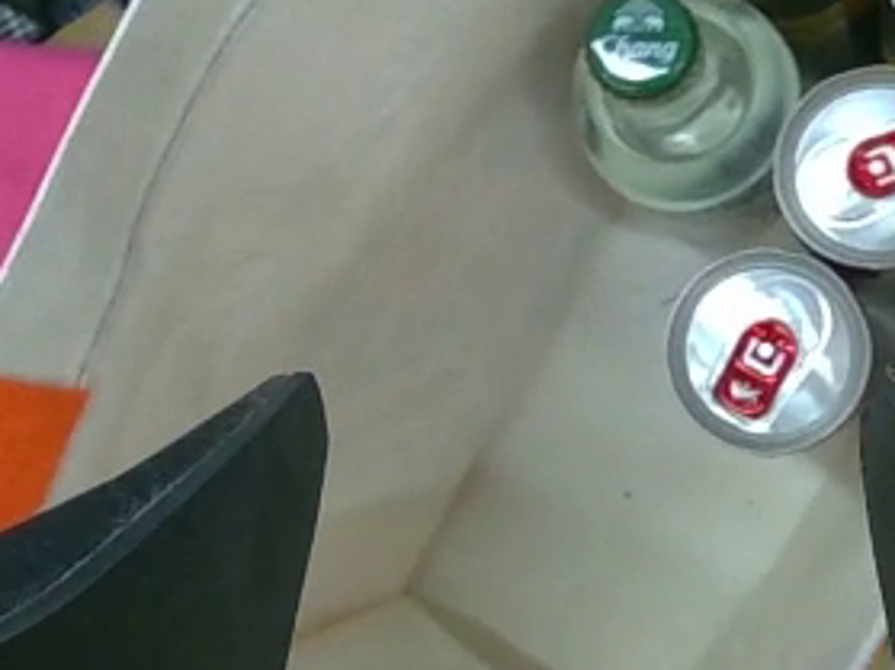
1. Is the horizontal gap from the green-capped bottle near (688, 81) to the left edge bigger than half the image width?
Yes
2. Assuming grippers parked at each side edge of the image and the closer one picks things up, will the left gripper pick up the green-capped bottle near (688, 81)?
No
